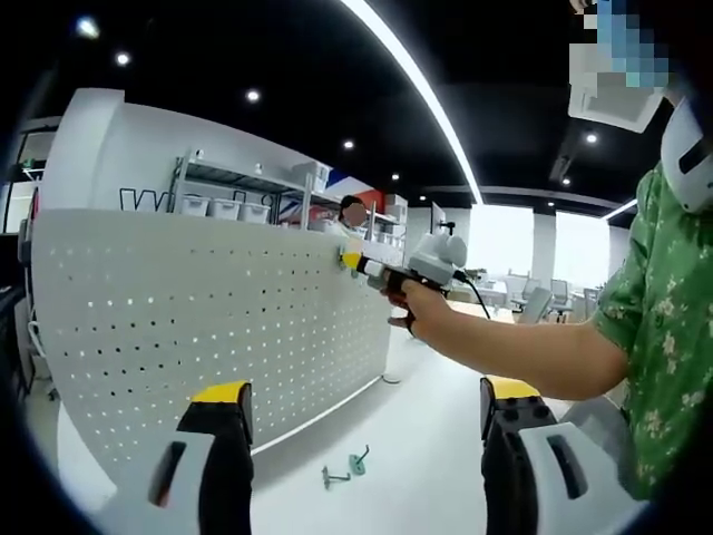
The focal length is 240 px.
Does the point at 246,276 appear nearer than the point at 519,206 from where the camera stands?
Yes

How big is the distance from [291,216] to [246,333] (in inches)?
121.96

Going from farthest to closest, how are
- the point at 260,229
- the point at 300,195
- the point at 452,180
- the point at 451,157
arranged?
the point at 452,180, the point at 451,157, the point at 300,195, the point at 260,229

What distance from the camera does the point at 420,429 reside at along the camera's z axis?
15.69 inches

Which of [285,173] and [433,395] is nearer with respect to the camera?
[433,395]

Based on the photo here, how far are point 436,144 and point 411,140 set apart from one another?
404 mm

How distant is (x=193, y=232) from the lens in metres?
0.206

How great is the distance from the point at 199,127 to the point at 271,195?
54.97 inches

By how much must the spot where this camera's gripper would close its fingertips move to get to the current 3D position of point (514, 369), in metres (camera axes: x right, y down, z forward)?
(0.179, 0.061, 0.091)

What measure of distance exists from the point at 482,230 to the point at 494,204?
30.24 inches

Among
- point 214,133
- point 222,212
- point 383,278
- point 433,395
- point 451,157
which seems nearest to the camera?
point 383,278

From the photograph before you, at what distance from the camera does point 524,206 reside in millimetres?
4794

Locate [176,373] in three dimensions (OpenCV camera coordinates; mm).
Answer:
(-217, 118, 192)

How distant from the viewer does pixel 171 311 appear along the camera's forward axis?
0.191 meters

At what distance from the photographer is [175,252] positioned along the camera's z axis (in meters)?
0.191

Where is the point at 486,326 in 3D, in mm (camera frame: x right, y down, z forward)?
(156, 66, 262)

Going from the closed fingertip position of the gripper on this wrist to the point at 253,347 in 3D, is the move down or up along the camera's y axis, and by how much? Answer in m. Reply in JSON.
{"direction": "down", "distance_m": 0.051}

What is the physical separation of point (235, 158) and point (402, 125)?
7.475ft

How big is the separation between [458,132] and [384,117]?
3.576 feet

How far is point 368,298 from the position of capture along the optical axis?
51.7cm

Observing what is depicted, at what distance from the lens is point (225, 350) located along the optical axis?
0.252 metres

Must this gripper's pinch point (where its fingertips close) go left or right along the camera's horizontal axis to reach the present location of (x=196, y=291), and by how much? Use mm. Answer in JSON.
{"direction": "left", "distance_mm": 184}

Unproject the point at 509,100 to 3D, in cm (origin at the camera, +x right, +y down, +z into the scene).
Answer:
(167.8, -196.0, 173.2)

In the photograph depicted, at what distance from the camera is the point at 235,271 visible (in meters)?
0.258

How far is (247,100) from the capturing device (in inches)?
78.64

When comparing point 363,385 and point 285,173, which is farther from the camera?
point 285,173

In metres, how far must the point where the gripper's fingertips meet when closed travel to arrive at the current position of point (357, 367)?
0.427
